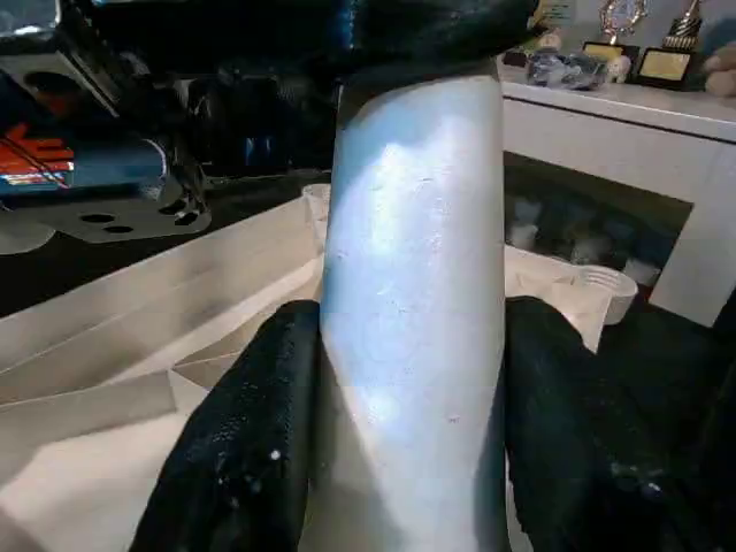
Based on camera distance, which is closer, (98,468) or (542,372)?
(542,372)

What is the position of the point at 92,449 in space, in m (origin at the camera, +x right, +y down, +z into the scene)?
(-0.161, 0.098, 0.260)

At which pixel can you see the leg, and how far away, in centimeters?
(414, 286), 8.5 centimeters

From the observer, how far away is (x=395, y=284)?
3.38 inches

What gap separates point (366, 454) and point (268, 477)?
0.076ft

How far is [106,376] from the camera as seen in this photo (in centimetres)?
31.0

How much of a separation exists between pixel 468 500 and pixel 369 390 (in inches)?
1.01

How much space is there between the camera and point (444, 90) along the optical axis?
0.09 meters

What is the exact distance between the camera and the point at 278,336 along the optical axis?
3.37 inches

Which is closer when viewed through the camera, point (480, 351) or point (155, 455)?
point (480, 351)

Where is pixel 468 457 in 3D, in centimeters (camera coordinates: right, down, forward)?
(1.7, 3.1, 8.0)

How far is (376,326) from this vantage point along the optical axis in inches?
3.34

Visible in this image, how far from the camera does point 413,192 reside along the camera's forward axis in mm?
90

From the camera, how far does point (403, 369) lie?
8.2 centimetres

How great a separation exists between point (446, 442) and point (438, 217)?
0.04m

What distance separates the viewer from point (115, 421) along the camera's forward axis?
0.905ft

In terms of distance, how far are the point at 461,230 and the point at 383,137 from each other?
0.03 m
